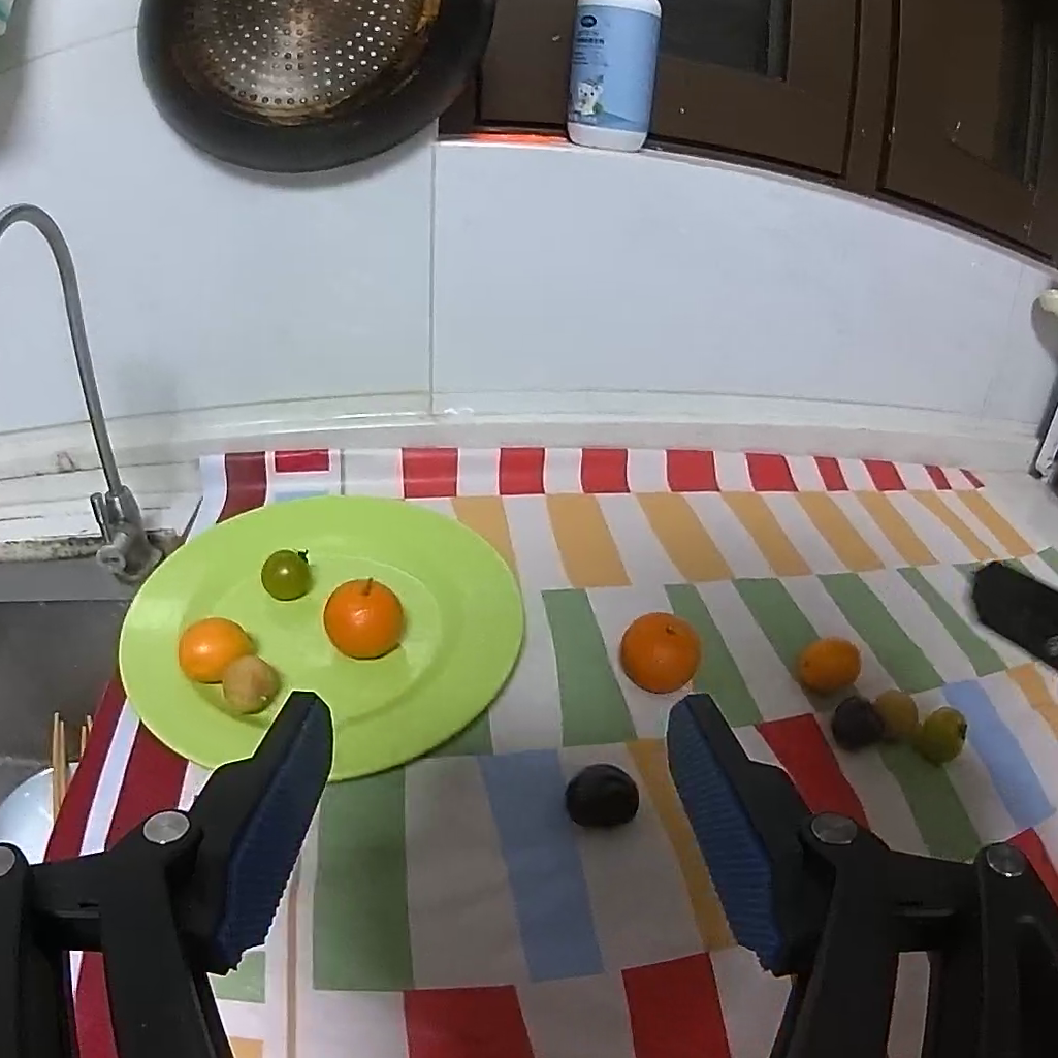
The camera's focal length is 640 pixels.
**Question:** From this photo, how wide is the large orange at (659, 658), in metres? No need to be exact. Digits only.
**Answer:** 0.04

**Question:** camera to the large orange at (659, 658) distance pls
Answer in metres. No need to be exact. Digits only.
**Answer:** 0.30

